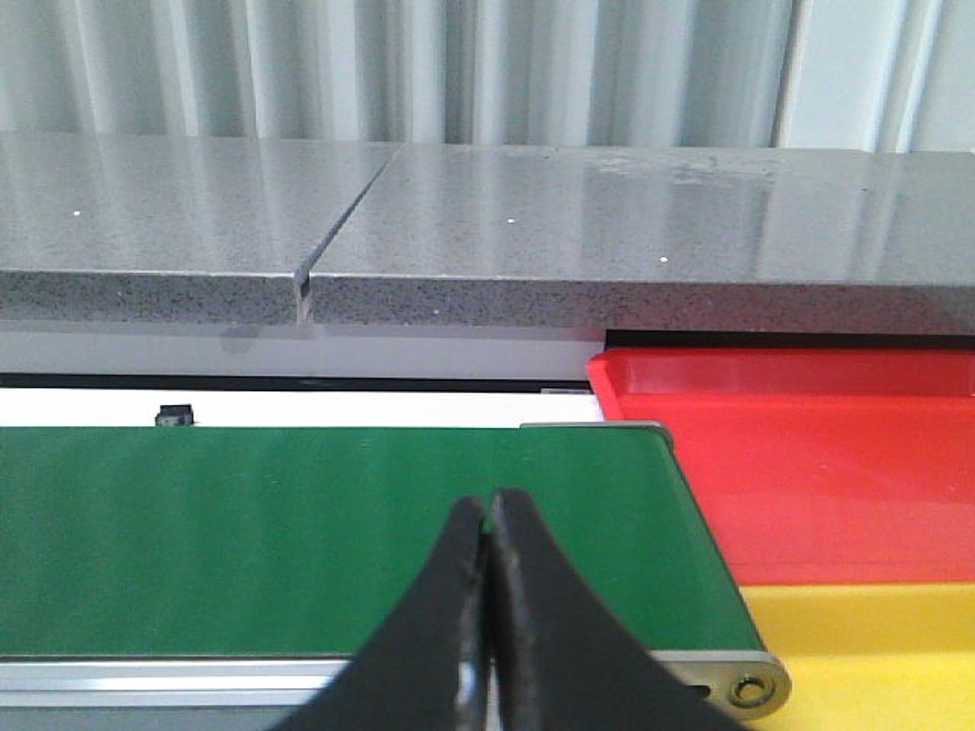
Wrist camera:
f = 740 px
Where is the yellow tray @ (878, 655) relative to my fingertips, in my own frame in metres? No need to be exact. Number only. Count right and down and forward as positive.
0.17, 0.17, 0.16
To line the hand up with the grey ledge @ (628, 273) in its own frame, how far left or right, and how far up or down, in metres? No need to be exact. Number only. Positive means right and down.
0.10, 0.06
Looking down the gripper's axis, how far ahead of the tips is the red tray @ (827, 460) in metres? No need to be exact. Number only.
0.32
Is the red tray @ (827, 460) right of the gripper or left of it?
right
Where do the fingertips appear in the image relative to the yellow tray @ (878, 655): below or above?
above
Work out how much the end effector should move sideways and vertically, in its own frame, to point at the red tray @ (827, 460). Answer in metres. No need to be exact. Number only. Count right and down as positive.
0.22, 0.16
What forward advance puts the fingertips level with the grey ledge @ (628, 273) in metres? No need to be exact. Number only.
0.41
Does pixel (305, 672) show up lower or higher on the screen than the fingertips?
lower
